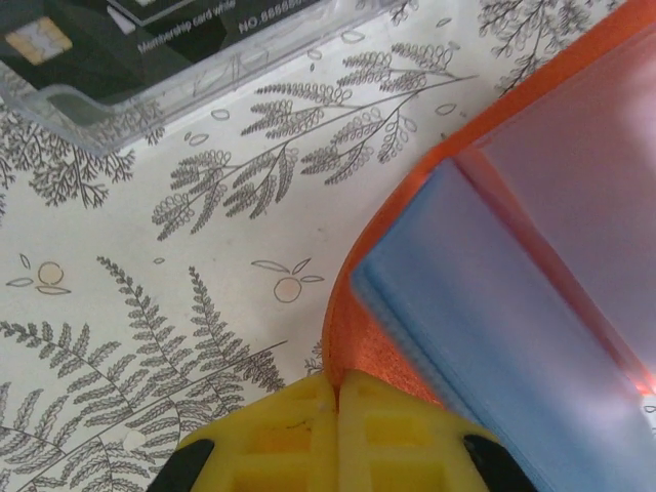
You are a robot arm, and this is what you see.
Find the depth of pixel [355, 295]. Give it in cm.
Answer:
12.2cm
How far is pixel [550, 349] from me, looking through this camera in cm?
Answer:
12.5cm
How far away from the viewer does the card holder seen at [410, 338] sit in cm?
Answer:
12.0cm
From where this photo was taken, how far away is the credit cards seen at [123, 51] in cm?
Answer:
10.5cm
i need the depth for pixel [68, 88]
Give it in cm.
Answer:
10.6cm
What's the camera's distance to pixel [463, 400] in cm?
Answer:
12.0cm
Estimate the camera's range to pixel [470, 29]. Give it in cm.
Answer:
12.6cm
